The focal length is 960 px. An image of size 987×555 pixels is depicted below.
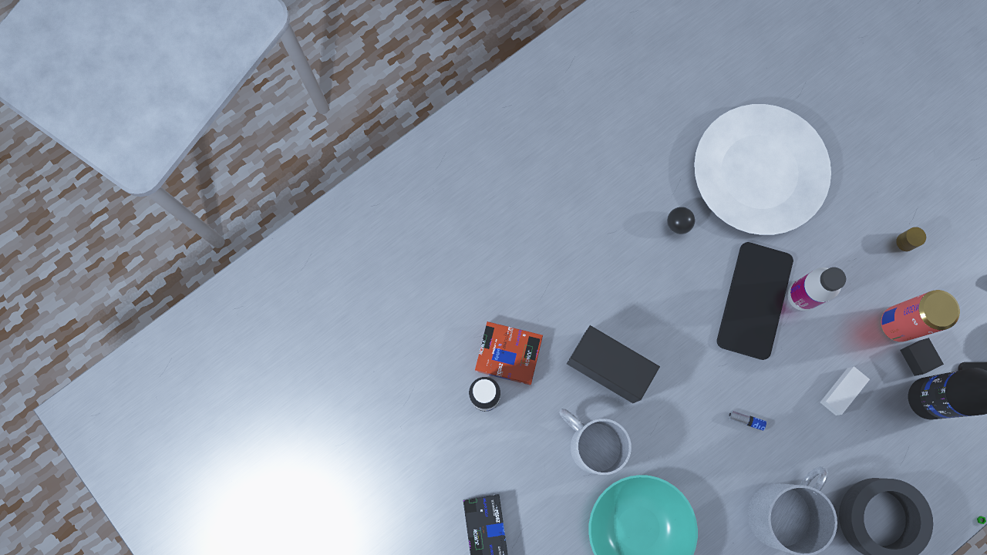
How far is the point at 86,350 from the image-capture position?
2060 mm

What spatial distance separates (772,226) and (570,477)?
46.4 cm

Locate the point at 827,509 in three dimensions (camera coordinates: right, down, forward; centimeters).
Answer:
(43.4, 30.1, 124.2)

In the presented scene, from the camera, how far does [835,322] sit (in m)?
1.374

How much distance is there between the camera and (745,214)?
1394 mm

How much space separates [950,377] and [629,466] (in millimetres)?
436

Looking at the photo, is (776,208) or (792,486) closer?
(792,486)

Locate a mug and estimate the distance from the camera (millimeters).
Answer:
[598, 445], 1338 millimeters

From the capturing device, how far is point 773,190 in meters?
1.407

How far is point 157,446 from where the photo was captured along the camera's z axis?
1.343 m

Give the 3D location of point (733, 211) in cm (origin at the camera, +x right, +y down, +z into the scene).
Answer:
(35.0, -9.6, 139.3)

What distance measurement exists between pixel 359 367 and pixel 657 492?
451mm

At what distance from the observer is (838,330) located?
137.2 cm

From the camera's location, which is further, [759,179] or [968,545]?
[968,545]

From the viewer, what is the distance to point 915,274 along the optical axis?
4.550ft

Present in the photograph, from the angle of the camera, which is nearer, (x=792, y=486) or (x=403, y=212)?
(x=792, y=486)

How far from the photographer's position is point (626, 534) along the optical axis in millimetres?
1315

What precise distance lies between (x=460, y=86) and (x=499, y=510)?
3.800ft
